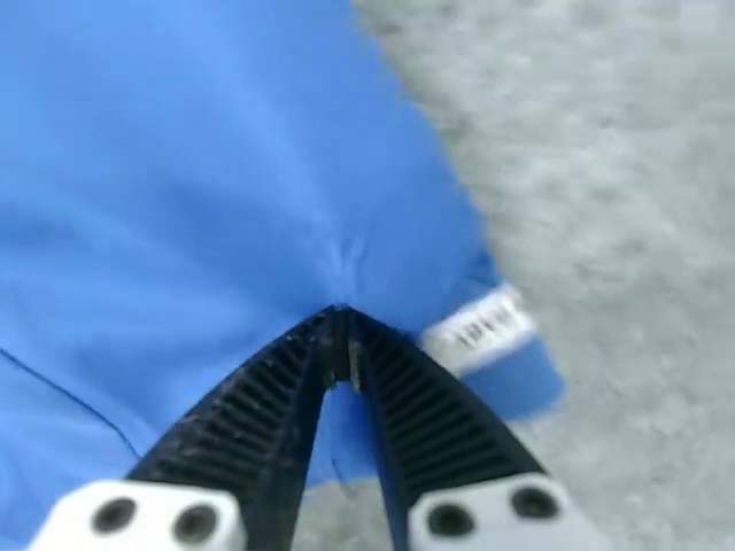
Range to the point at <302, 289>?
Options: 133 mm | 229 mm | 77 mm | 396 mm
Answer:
133 mm
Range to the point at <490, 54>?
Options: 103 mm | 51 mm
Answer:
103 mm
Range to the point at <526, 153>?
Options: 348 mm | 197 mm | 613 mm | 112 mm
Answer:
112 mm
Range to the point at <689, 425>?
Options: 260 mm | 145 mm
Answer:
145 mm
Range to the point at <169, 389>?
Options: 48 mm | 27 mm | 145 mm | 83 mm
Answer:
145 mm
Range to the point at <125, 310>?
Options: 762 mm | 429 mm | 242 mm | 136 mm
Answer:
136 mm
